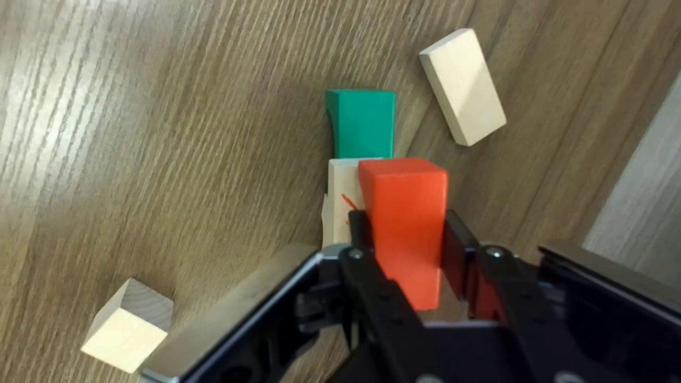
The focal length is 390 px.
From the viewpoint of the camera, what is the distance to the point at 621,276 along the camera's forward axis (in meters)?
0.111

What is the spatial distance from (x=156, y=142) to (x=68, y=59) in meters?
0.052

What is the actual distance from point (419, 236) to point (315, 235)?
3.72 inches

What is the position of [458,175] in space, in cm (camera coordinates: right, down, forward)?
(7.5, -1.2, 25.0)

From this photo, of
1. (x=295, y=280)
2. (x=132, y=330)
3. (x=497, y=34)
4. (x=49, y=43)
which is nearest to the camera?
(x=295, y=280)

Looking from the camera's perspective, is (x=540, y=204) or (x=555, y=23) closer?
(x=555, y=23)

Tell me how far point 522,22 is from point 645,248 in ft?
0.682

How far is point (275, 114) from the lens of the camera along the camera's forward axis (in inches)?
8.34

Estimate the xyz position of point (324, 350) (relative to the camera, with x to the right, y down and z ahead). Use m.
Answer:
(-0.012, 0.109, 0.271)

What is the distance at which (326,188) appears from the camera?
23.1 cm

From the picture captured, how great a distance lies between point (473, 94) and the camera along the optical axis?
22.0 cm

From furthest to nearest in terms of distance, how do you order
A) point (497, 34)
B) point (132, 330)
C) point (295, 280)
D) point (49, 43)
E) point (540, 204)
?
point (540, 204), point (497, 34), point (132, 330), point (49, 43), point (295, 280)

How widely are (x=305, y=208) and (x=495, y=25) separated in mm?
153

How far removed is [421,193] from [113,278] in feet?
0.581

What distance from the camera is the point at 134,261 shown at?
218 millimetres

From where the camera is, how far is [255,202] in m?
0.224

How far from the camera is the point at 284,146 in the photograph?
0.218m

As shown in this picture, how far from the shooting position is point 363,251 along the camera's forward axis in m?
0.127

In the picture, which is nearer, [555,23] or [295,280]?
[295,280]

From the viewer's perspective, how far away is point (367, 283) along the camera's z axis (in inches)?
4.13

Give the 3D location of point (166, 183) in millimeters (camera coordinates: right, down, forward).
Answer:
(-94, -5, 209)
